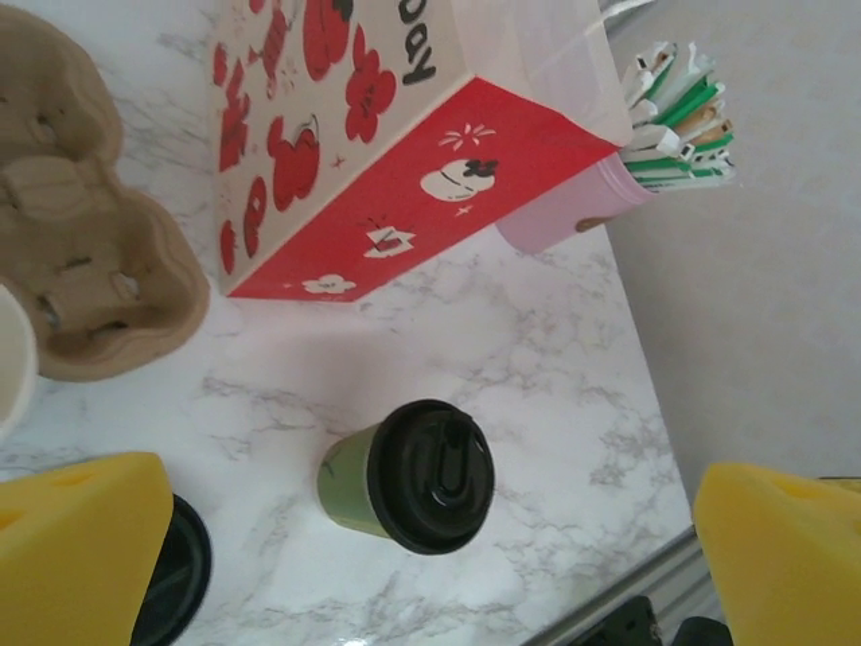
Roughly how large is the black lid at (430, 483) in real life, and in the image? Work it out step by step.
Actual size ≈ 8.6 cm
Endpoints: (430, 400), (430, 553)
Size in pixels = 553 - 400 = 153 px
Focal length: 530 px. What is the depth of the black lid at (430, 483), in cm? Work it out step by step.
Distance = focal length × actual size / size in pixels = 530 × 8.6 / 153 = 29.8 cm
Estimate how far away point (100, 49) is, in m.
0.375
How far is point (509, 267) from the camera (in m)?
0.582
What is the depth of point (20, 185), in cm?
27.4
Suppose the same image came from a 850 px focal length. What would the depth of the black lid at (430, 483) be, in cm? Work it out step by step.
Distance = focal length × actual size / size in pixels = 850 × 8.6 / 153 = 47.8 cm
